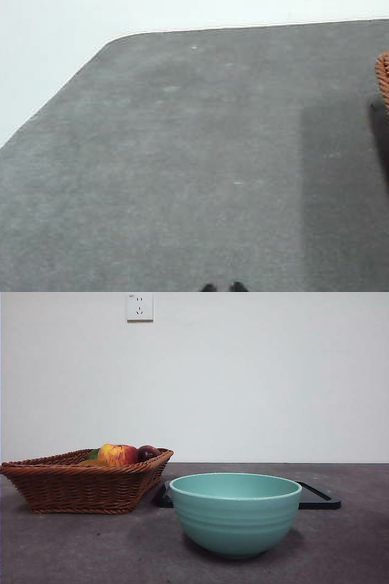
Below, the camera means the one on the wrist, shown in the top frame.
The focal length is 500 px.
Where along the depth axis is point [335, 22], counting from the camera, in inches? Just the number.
27.7
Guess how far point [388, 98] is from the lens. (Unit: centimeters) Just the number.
33.6
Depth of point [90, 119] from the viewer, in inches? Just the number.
20.0
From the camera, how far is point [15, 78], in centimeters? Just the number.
81.7
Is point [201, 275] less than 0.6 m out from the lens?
yes
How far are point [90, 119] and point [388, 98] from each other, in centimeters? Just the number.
29.0
